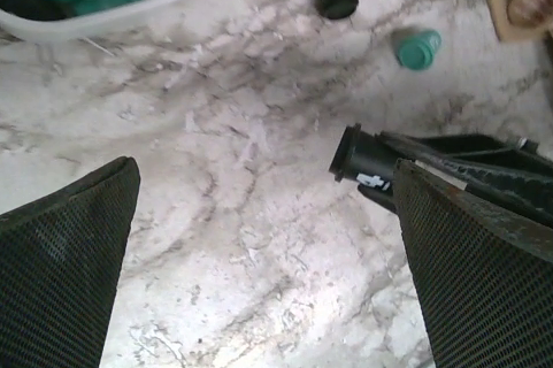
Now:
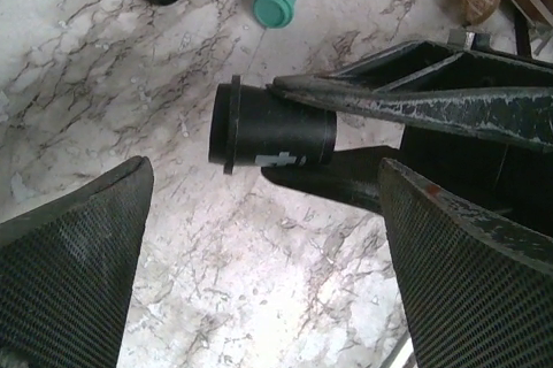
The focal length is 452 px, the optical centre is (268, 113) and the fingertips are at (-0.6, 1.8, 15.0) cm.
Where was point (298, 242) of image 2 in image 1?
[371, 248]
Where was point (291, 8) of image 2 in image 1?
[432, 58]
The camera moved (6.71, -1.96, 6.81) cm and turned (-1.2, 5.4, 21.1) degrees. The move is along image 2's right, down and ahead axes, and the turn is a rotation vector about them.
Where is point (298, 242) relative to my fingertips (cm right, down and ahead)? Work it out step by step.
In image 1: (371, 248)
Lens distortion: small
With the camera's turn undone = (371, 248) rotated by (1.2, -5.4, -21.1) degrees = (366, 198)
Shift in x = 366 - 298 = 68 px
Pixels from centre = 366 - 268 = 98 px
Depth = (focal length * move right - pixels from centre * move ahead) / shift = (452 * 6.71 - 98 * 6.81) / 68 = (3032.92 - 667.38) / 68 = 2365.54 / 68 = 34.8 cm
Right of the camera = (x - centre x) * depth / focal length = (298 - 268) * 34.8 / 452 = 2.3 cm
Down from the camera = (y - centre y) * depth / focal length = (242 - 113) * 34.8 / 452 = 9.9 cm
From the fingertips = (right, down, depth) - fingertips = (2.3, 9.9, 34.8) - (-0.6, 1.8, 15.0) = (2.9, 8.1, 19.8) cm
Would the fingertips close on that exact spot? no
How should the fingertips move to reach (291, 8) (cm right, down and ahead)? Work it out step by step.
In image 1: (432, 58)
Lens distortion: small
With the camera's turn undone = (432, 58) rotated by (1.2, -5.4, -21.1) degrees = (355, 4)
Shift in x = 355 - 291 = 64 px
Pixels from centre = 355 - 268 = 87 px
Depth = (focal length * move right - pixels from centre * move ahead) / shift = (452 * 6.71 - 87 * 6.81) / 64 = (3032.92 - 592.47) / 64 = 2440.45 / 64 = 38.1 cm
Right of the camera = (x - centre x) * depth / focal length = (291 - 268) * 38.1 / 452 = 1.9 cm
Down from the camera = (y - centre y) * depth / focal length = (8 - 113) * 38.1 / 452 = -8.9 cm
From the fingertips = (right, down, depth) - fingertips = (1.9, -8.9, 38.1) - (-0.6, 1.8, 15.0) = (2.5, -10.7, 23.1) cm
Would the fingertips close on that exact spot? no
